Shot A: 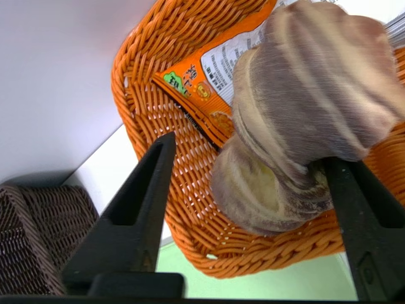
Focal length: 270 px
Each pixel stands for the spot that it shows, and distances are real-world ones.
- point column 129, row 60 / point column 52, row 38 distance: 55 mm
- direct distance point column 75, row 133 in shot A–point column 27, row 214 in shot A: 115 mm
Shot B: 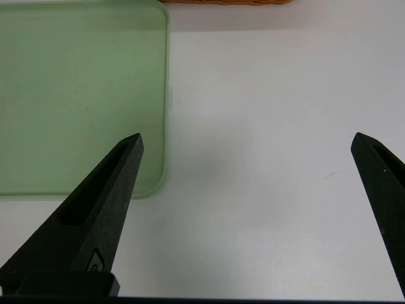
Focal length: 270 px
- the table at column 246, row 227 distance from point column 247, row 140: 106 mm
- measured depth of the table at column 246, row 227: 316 mm
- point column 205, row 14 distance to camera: 385 mm
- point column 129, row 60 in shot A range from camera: 230 mm
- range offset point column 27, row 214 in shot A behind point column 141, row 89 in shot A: 111 mm
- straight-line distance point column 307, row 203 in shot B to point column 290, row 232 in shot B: 39 mm
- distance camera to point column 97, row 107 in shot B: 366 mm
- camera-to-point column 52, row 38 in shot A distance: 204 mm
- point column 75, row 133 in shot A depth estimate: 354 mm
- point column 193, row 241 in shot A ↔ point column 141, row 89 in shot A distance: 136 mm
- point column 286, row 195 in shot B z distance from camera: 320 mm
